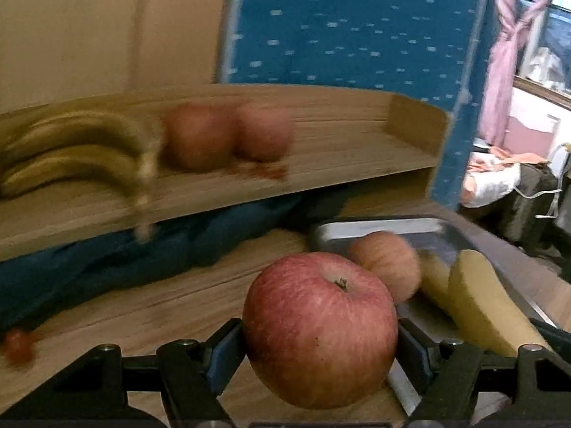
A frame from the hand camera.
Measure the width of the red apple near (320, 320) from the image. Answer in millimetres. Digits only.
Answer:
59
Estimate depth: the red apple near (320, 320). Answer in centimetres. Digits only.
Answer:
12.4
